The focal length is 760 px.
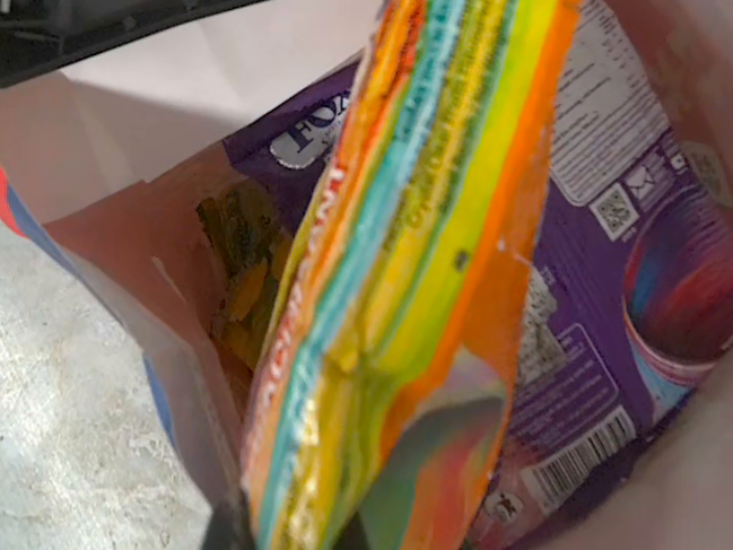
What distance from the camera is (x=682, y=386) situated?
249 millimetres

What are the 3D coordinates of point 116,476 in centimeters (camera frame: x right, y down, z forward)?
(-13.3, 9.5, 41.1)

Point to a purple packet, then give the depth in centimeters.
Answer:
[648,281], 23.5 centimeters

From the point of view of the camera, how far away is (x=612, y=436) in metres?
0.25

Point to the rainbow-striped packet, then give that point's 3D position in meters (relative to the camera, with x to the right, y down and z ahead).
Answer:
(436,163), at (0.006, -0.011, 0.077)

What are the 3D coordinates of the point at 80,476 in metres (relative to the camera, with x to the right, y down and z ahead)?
(-0.152, 0.095, 0.411)

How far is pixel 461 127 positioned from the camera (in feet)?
0.25

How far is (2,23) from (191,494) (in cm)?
31.2

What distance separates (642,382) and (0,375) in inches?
12.89

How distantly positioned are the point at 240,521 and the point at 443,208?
0.137 feet

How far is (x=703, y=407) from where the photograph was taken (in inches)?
9.68

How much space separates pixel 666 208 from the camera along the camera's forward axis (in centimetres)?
23.4

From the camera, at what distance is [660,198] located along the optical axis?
0.766ft

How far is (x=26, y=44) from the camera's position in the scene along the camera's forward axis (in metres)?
0.14

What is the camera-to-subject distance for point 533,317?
23.4cm
